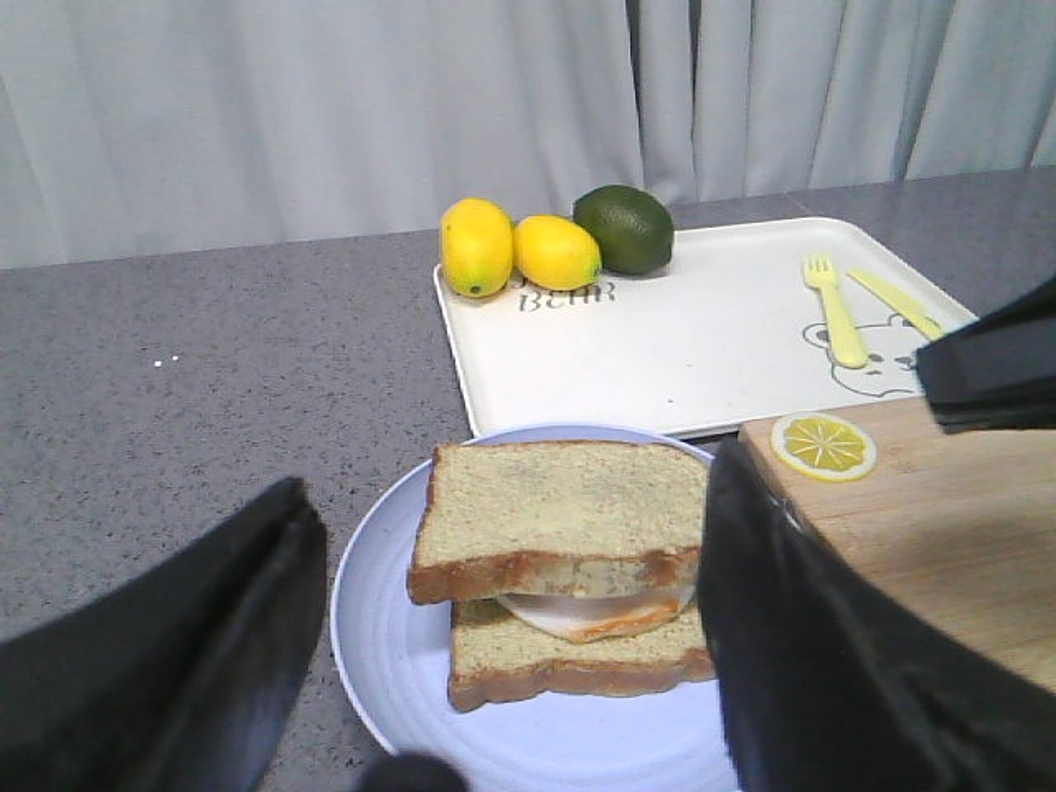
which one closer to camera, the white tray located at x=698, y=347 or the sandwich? The sandwich
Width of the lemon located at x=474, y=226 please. 5.5 cm
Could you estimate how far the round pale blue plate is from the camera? 33.7 cm
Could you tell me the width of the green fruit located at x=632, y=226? 6.0 cm
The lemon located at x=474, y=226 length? 7.9 cm
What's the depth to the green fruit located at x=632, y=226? 63.7 cm
